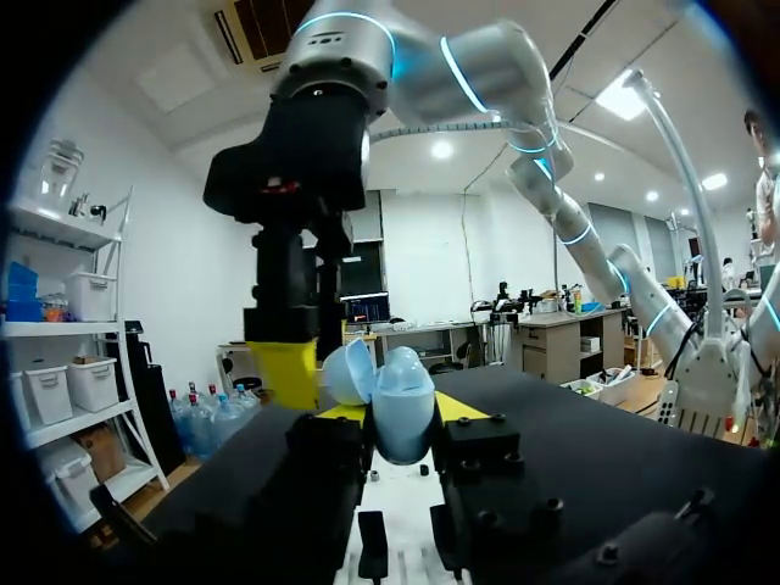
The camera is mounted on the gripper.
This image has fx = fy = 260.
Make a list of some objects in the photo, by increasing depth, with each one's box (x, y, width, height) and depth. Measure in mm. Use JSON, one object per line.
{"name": "plastic water bottle", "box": [212, 394, 32, 53], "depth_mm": 1185}
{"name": "plastic water bottle", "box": [204, 384, 15, 30], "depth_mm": 1312}
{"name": "white storage bin", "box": [562, 379, 40, 22], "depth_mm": 1364}
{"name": "plastic water bottle", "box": [236, 384, 25, 40], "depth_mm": 1445}
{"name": "computer monitor", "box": [340, 292, 50, 32], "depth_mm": 2696}

